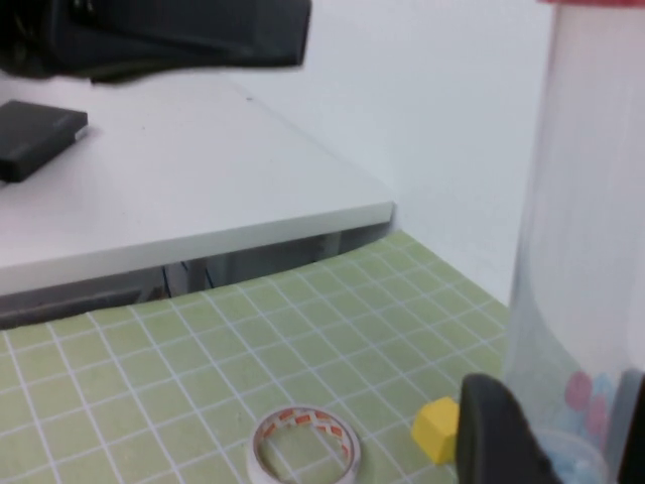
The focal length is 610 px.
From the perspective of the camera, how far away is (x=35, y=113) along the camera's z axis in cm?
85.7

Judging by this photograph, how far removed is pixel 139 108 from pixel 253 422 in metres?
0.66

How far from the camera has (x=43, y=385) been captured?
1.724ft

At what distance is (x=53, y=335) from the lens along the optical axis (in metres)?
0.58

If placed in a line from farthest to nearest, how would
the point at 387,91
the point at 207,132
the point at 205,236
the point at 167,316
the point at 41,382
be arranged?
the point at 207,132, the point at 387,91, the point at 205,236, the point at 167,316, the point at 41,382

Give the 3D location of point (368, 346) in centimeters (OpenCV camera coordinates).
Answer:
(5.4, 9.9, 61.7)

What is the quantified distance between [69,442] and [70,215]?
0.29 meters

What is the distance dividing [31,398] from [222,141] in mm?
520

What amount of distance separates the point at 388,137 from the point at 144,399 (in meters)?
0.49

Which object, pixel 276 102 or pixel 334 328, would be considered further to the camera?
pixel 276 102

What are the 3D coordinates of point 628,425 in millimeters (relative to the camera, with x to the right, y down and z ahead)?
(56, 31, 110)

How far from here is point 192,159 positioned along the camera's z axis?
2.822 ft

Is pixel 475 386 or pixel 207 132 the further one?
pixel 207 132

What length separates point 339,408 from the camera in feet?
1.78

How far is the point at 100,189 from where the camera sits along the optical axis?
2.468 feet

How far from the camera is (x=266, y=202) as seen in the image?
0.78 meters

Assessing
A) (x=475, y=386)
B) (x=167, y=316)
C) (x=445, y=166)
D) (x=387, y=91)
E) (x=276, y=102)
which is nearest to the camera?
(x=475, y=386)

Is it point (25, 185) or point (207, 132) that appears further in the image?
point (207, 132)

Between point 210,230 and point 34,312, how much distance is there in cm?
20.1

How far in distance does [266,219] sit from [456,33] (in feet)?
1.01

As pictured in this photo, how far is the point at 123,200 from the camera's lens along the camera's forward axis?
0.73 meters

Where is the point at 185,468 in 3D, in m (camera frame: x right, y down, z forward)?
(-0.099, 0.169, 0.472)

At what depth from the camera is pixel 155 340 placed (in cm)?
58.9
